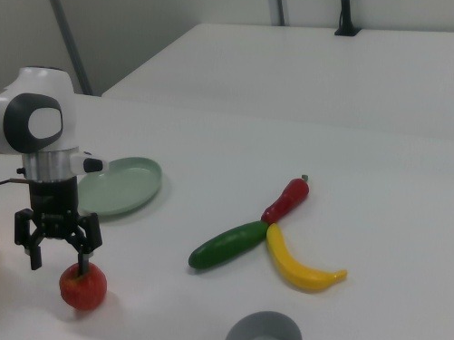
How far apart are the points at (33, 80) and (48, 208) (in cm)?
20.9
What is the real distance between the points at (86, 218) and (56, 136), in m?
0.15
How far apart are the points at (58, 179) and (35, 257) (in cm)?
16.0
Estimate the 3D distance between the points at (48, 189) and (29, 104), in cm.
16.4
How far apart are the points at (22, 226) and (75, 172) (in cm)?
14.4
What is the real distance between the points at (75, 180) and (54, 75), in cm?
18.1
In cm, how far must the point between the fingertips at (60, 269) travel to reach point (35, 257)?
4.8
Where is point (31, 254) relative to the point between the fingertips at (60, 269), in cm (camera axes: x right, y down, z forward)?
-4.8, -2.8, -0.5
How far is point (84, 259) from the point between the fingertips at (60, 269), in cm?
6.0
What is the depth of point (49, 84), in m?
0.86
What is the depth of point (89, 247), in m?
0.92
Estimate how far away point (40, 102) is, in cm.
81.4
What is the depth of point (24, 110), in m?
0.79
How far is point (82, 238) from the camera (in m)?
0.94
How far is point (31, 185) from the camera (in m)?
0.90
